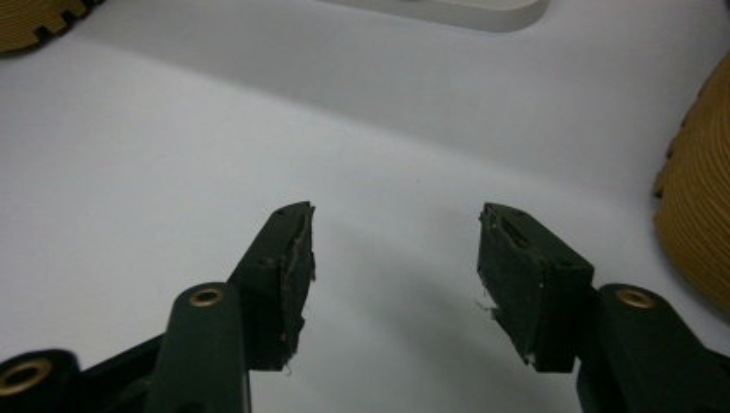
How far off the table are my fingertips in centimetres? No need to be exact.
3 centimeters
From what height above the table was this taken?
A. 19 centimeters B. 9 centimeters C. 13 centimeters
C
